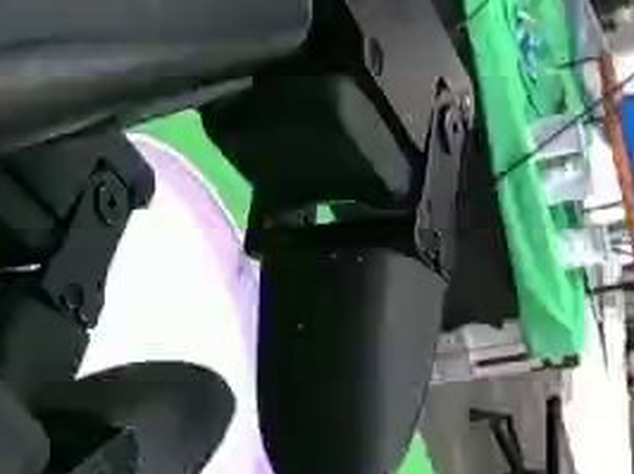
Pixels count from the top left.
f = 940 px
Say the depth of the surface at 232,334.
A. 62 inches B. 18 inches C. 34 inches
B
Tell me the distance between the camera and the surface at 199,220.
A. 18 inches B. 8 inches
A
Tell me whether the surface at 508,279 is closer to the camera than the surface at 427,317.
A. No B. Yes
A
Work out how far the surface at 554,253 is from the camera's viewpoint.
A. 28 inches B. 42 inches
B
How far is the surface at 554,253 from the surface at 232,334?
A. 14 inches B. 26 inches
B
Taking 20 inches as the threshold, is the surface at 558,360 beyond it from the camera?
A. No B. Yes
B
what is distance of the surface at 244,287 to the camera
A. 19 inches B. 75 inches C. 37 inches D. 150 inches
A
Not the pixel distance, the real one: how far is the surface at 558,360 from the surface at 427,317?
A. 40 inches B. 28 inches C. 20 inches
A
